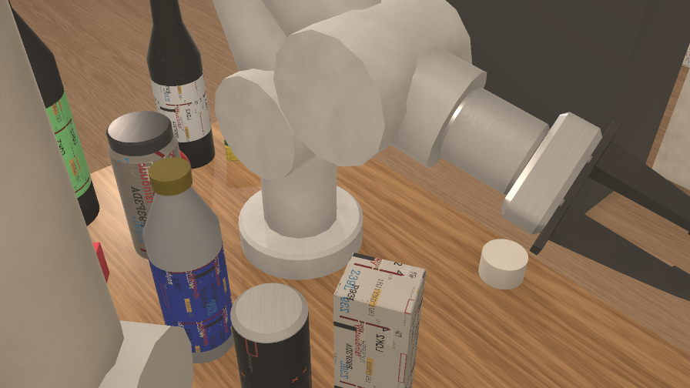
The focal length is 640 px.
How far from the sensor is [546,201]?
0.401m

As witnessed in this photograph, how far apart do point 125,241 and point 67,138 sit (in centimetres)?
12.3

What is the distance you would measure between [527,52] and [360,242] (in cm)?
142.1

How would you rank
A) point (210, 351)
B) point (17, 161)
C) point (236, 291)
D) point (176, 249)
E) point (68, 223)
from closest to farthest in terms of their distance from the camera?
point (17, 161)
point (68, 223)
point (176, 249)
point (210, 351)
point (236, 291)

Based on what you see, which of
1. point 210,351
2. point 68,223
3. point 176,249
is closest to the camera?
point 68,223

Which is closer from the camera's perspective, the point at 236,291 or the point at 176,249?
the point at 176,249

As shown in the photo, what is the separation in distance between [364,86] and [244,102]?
172mm

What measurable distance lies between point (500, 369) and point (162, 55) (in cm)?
47.2

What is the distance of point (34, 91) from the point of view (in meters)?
0.206

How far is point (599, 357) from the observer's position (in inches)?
22.25

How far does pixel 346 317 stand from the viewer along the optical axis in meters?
0.367

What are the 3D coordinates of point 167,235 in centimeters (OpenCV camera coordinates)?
(-13.2, 3.1, 47.3)

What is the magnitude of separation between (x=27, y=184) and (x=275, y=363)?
25.8 centimetres

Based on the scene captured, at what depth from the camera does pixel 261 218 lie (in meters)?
0.658

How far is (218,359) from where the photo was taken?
1.841 ft

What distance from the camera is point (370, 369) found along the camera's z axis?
1.277 feet

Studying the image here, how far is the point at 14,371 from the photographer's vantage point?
0.242m

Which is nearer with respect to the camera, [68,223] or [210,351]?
[68,223]

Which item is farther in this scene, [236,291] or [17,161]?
[236,291]

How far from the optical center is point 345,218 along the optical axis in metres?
0.658

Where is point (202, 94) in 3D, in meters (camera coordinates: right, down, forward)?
(-0.166, -0.116, 0.740)

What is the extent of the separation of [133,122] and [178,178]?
0.548 ft

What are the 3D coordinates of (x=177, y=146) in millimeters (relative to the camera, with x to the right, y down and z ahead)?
(-158, -45, 602)
